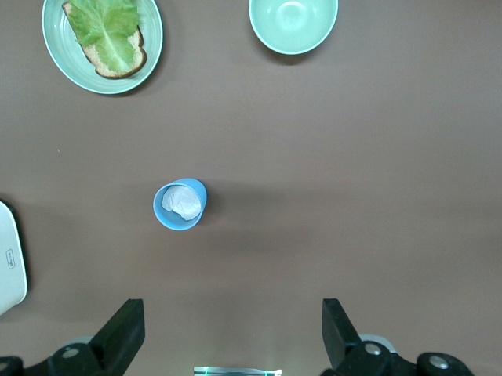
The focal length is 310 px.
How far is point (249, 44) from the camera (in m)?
0.52
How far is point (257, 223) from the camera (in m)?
0.60
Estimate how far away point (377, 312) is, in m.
0.64
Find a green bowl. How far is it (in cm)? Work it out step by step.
Location: (294, 23)
Edge pixels: (252, 27), (332, 27)
Span in the image = 332 - 252 = 80 px
Actual span ≈ 12.6 cm
Depth = focal length · actual span / span in the image = 310 · 12.6 / 80 = 48.8 cm
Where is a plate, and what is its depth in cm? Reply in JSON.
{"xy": [153, 35], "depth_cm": 51.4}
